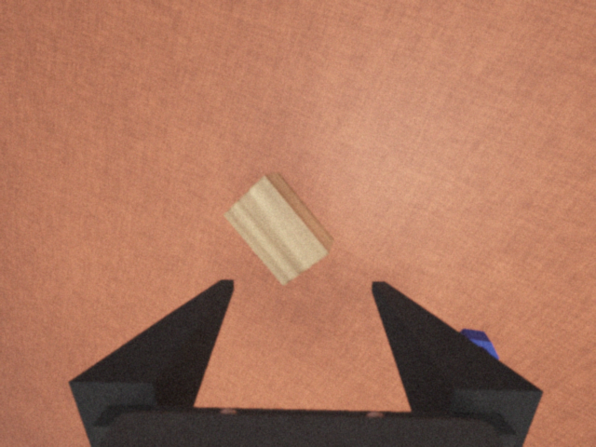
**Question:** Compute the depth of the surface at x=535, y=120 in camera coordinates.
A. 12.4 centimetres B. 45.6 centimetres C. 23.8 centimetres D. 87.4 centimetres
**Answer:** A

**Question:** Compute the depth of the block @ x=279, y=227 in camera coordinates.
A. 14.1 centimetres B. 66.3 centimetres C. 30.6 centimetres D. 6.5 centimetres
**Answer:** A

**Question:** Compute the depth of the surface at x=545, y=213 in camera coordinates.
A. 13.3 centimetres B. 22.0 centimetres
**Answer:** A

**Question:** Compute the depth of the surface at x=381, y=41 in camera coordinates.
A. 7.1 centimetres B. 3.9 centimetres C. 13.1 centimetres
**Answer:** C

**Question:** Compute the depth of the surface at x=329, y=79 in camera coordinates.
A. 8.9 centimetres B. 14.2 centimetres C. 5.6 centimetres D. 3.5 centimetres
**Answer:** B

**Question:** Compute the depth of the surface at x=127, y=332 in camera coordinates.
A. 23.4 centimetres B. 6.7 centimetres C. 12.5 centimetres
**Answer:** A

